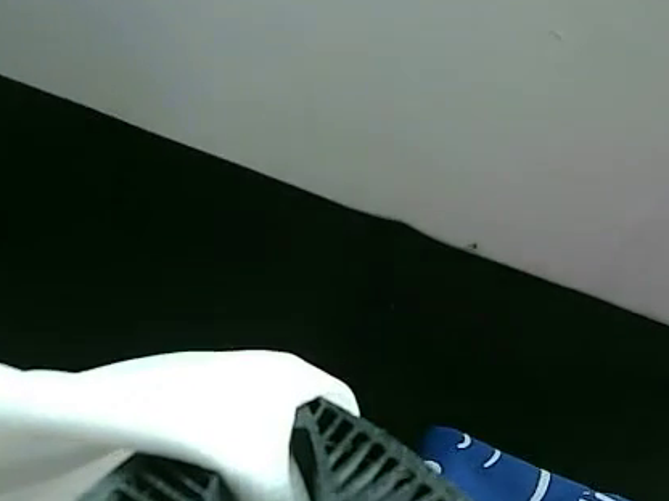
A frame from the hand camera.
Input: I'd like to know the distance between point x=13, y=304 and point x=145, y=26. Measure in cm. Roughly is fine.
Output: 16
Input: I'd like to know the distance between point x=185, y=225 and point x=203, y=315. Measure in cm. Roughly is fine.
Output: 6
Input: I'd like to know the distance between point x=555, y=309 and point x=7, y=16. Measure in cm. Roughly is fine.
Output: 37
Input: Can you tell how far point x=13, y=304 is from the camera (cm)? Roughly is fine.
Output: 35
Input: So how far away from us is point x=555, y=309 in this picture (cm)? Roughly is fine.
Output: 48
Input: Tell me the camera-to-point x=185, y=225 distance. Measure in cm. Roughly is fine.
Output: 41
